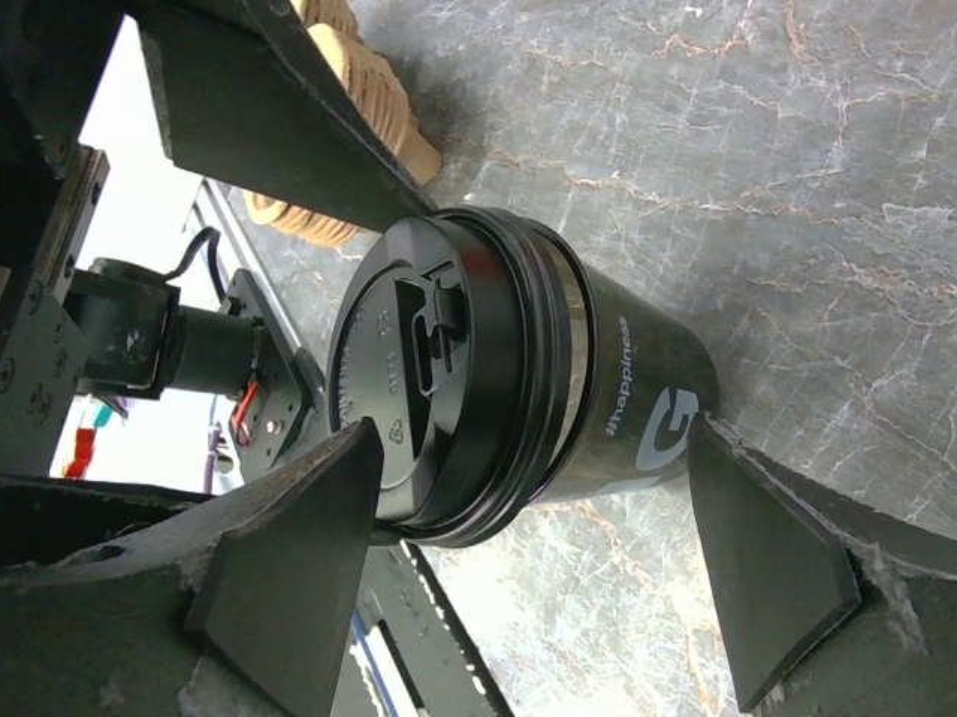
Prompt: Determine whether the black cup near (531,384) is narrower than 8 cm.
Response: No.

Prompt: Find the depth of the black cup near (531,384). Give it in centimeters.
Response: 14.5 cm.

